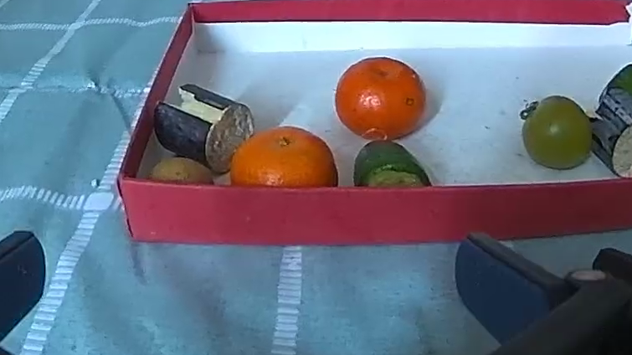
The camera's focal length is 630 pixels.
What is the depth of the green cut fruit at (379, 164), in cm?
26.0
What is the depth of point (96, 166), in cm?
30.0
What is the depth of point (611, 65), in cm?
35.6
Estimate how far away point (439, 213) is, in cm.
22.7
